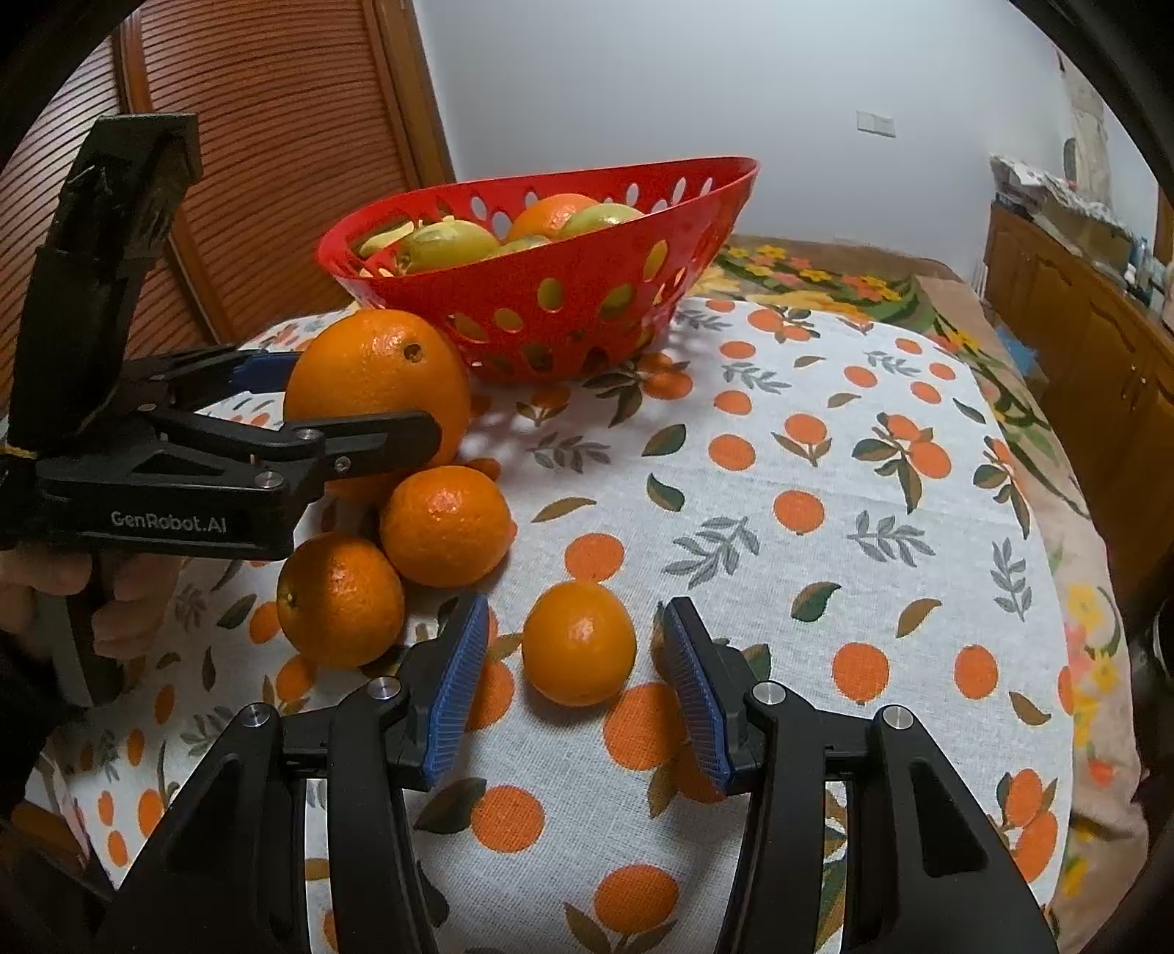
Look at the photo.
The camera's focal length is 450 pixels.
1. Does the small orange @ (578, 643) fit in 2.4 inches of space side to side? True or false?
True.
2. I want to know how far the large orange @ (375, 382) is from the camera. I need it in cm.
13.4 centimetres.
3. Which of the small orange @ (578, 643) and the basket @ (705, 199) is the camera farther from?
The basket.
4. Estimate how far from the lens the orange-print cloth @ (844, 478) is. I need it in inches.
6.5 inches.
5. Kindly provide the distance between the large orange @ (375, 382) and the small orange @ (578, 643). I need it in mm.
101 millimetres.
